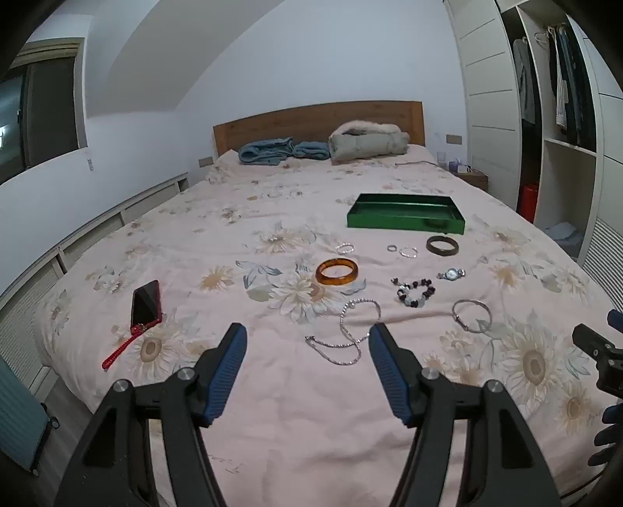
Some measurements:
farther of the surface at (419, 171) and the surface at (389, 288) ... The surface at (419, 171)
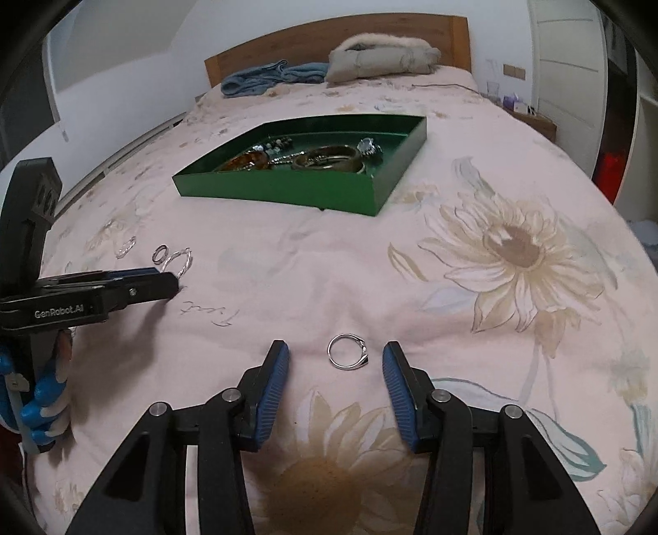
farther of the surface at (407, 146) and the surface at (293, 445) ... The surface at (407, 146)
